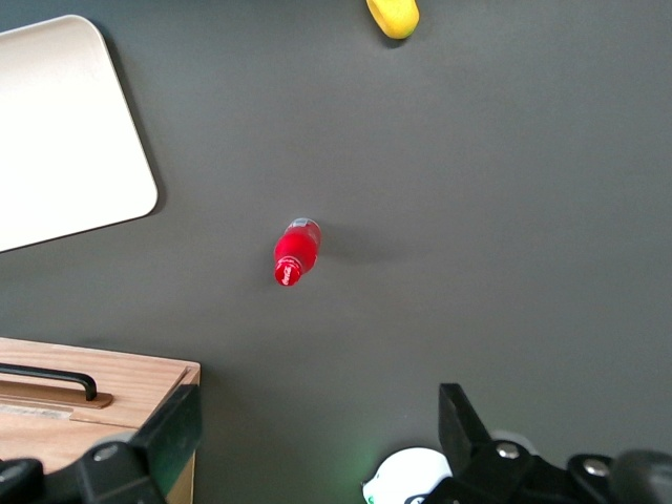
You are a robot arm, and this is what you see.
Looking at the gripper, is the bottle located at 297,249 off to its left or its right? left
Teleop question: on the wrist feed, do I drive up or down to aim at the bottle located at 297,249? up
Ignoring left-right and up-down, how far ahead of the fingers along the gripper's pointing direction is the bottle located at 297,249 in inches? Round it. 13in
